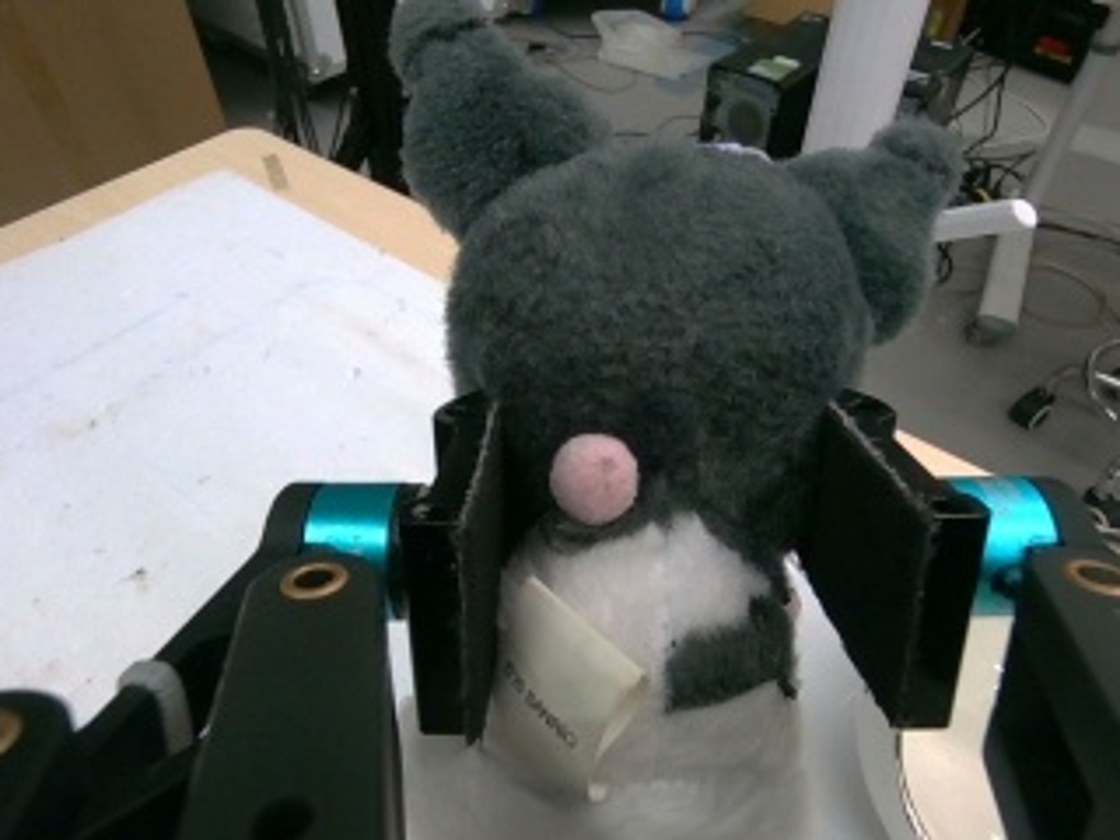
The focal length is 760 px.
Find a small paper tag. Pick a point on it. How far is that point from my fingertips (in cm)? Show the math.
Where the fingertips would meet: pixel (636, 463), depth ≈ 11.2 cm
Small paper tag: pixel (568, 684), depth ≈ 8.0 cm
Forward = object depth - fingertip depth = 8.0 - 11.2 = -3.2 cm
Right of the fingertips ≈ -1.0 cm
Down from the fingertips ≈ 2.1 cm
Distance = sqrt(forward^2 + right^2 + down^2) = sqrt((-3.2)^2 + (-1.0)^2 + 2.1^2) = 4.0 cm
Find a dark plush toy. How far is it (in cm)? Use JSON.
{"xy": [687, 274], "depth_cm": 8.4}
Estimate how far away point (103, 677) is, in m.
0.314
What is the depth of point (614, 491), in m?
0.081
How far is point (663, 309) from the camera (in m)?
0.083
